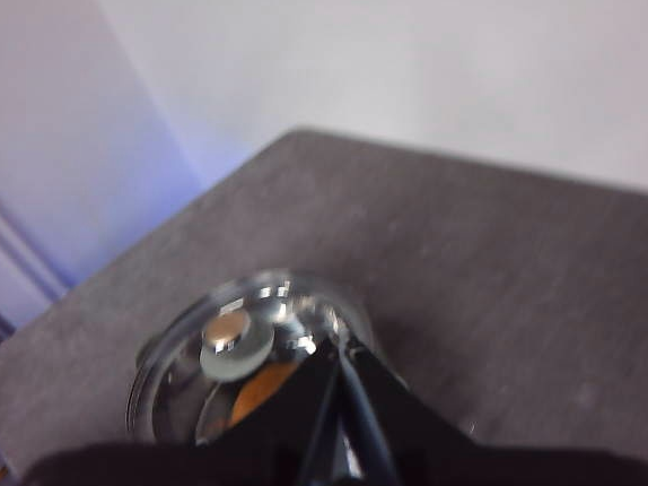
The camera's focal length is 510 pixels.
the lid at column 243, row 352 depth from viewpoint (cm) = 43.7
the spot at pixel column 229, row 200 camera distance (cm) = 98.1
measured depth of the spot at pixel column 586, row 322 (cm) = 55.8
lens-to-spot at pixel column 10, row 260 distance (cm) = 145.3
